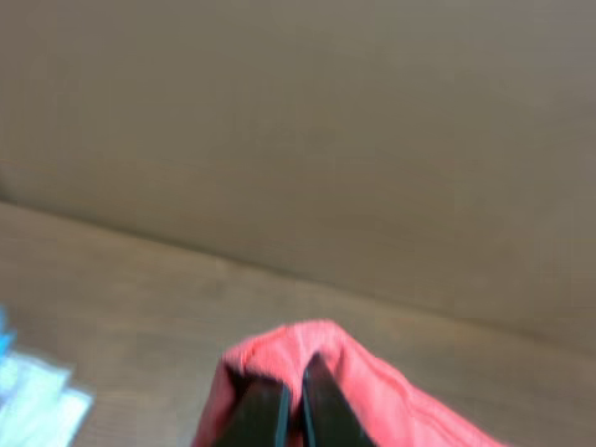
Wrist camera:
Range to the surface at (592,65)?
About 43.6 centimeters.
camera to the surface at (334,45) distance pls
It's 45.2 centimeters away.
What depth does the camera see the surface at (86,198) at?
The depth is 66.6 centimeters.
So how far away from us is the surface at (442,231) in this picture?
Roughly 63.7 centimeters from the viewpoint.
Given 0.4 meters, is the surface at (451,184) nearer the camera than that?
no
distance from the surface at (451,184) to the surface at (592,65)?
Looks like 20.7 centimeters.
